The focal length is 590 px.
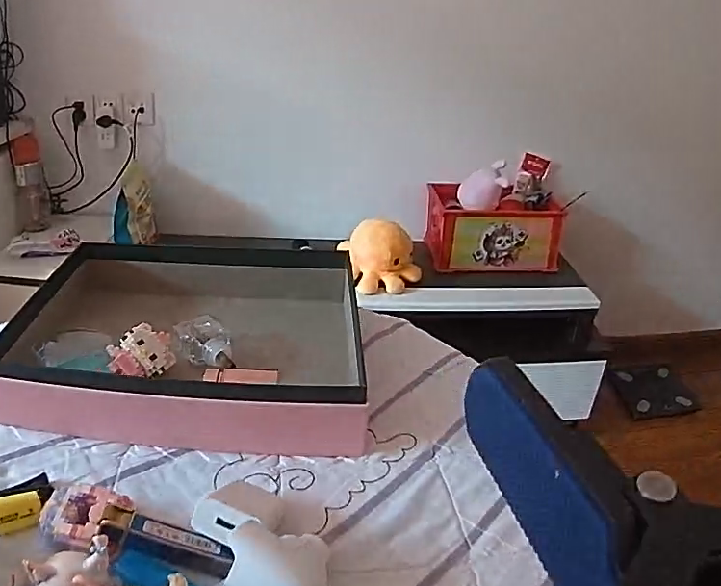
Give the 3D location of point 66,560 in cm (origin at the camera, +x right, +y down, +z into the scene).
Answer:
(-13.8, 14.4, 25.6)

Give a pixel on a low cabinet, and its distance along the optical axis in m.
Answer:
[485,297], 1.334 m

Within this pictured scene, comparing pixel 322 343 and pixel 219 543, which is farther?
pixel 322 343

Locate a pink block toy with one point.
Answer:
(81, 509)

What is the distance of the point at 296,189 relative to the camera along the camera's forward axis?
1546mm

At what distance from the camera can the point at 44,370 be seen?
0.367 metres

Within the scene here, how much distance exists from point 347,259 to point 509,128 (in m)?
1.096

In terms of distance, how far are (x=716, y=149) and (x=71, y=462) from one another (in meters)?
1.882

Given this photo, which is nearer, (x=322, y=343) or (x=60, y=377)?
(x=60, y=377)

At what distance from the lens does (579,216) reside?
1640mm

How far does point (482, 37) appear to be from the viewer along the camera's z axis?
1415mm

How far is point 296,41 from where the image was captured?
1.384 m

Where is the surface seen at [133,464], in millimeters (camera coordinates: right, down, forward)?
(-149, 122, 377)

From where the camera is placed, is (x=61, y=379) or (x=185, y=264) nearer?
(x=61, y=379)

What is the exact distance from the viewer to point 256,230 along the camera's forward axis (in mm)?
1587

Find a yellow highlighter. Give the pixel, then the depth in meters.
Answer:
(10, 512), 0.296 meters

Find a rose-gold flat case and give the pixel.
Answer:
(242, 376)

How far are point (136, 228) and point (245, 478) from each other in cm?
115.9

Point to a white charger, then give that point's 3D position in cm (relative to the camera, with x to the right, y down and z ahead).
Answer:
[259,552], at (-4.3, 13.0, 27.2)

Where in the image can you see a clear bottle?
(206, 341)

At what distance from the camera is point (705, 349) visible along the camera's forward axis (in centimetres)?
187.9

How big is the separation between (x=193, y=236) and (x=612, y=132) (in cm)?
122.3

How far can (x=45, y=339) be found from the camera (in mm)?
466
